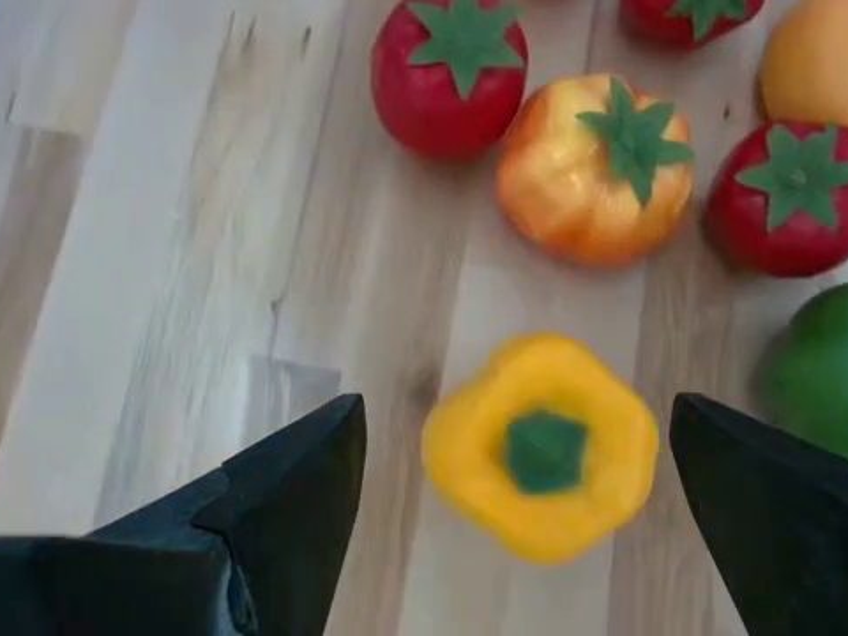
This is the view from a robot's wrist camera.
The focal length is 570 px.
the depth at the yellow pepper at x=541, y=435?
a: 18.0 cm
b: 12.8 cm
Answer:
a
What's the grasp width for the yellow pepper at x=541, y=435?
a: 51.2 cm
b: 13.0 cm
c: 6.6 cm
d: 25.8 cm
Answer:
c
